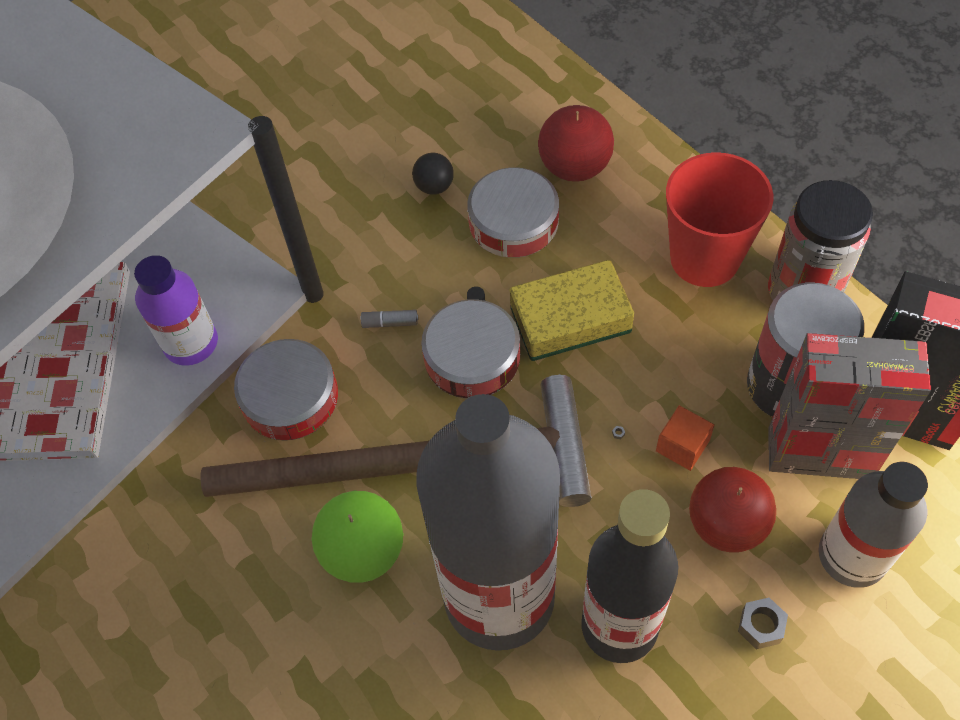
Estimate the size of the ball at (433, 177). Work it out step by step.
Actual span: about 3.8 cm
Edge pixels: (433, 153), (433, 194)
Span in the image = 194 - 153 = 41 px
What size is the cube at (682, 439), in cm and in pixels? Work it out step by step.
Actual span: about 4.2 cm
Edge pixels: (672, 459), (697, 415)
Span in the image = sqrt((697 - 672)^2 + (459 - 415)^2) = 51 px
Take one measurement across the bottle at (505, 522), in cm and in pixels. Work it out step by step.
Actual span: about 8.3 cm
Edge pixels: (425, 522), (557, 522)
Span in the image = 557 - 425 = 132 px
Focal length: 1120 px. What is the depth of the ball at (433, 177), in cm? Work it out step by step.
Distance = focal length * actual span / span in the image = 1120 * 3.8 / 41 = 103.8 cm
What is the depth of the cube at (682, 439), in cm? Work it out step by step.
Distance = focal length * actual span / span in the image = 1120 * 4.2 / 51 = 92.2 cm
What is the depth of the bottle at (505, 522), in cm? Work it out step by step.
Distance = focal length * actual span / span in the image = 1120 * 8.3 / 132 = 70.4 cm
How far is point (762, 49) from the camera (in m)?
2.08
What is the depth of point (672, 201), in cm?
98.5
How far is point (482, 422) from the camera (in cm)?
61.7
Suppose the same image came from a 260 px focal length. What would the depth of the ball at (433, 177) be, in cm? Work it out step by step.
Distance = focal length * actual span / span in the image = 260 * 3.8 / 41 = 24.1 cm
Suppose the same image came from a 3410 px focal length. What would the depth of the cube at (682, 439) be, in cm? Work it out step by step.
Distance = focal length * actual span / span in the image = 3410 * 4.2 / 51 = 280.8 cm
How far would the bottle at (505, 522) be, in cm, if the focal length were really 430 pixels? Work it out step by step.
Distance = focal length * actual span / span in the image = 430 * 8.3 / 132 = 27.0 cm
